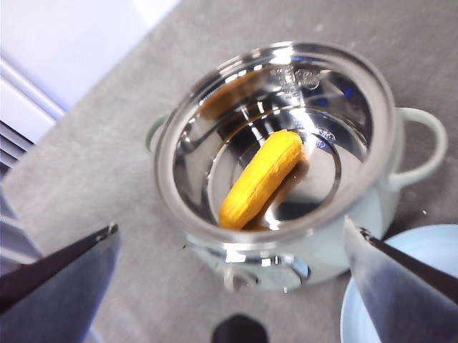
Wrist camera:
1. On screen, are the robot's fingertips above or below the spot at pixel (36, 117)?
Below.
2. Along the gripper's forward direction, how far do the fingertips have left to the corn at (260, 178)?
Roughly 0.20 m.
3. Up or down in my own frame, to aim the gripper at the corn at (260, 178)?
Down.
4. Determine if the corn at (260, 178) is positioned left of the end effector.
No.
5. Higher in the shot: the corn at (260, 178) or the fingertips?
The corn at (260, 178).
